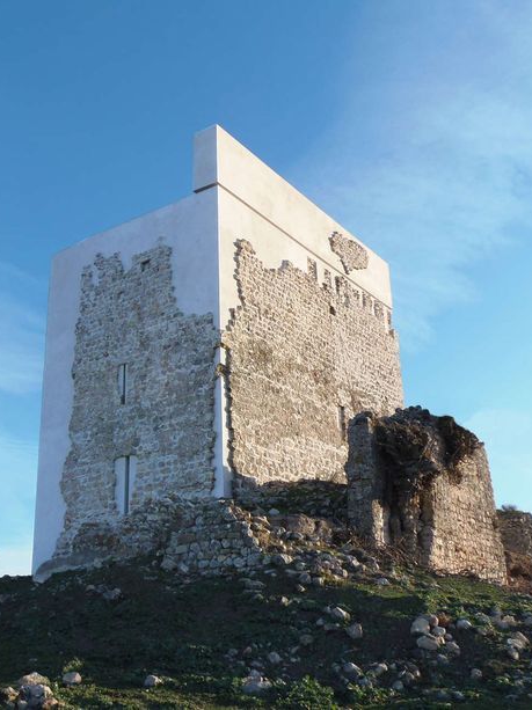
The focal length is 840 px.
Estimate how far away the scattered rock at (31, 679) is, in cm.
958.6
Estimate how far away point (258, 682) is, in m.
9.539
